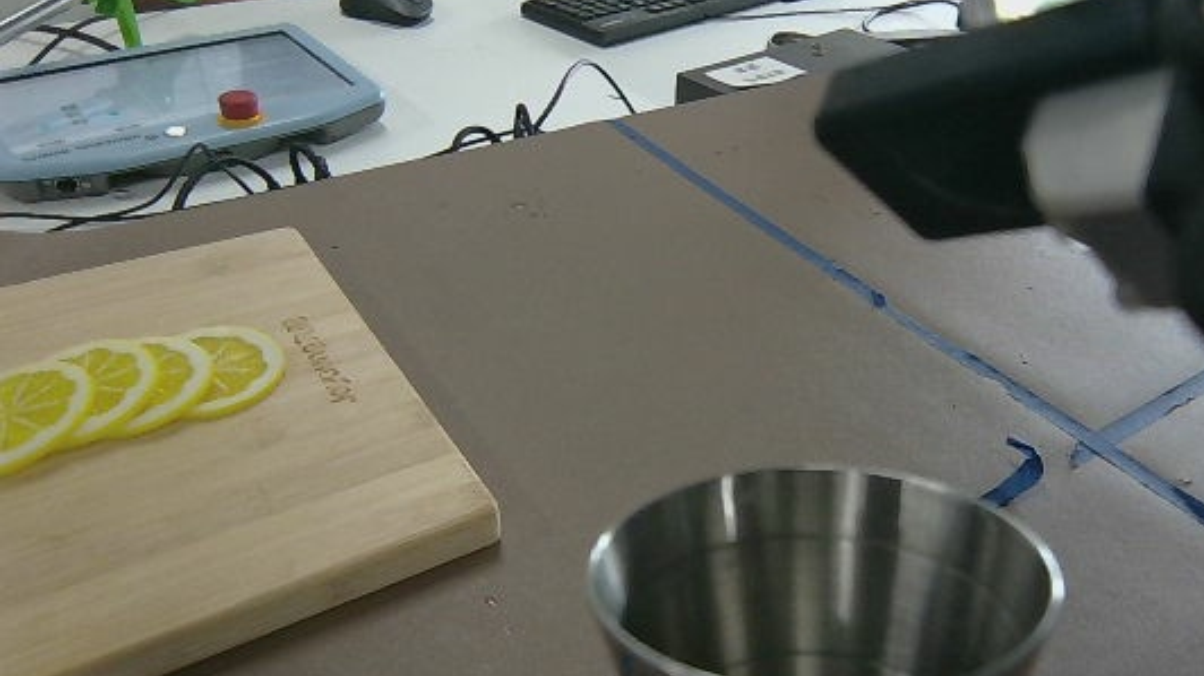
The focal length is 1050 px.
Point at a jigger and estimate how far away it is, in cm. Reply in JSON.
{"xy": [827, 631], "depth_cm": 14.4}
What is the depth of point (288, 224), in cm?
55.8
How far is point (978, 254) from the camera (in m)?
0.589
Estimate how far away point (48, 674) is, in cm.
30.1
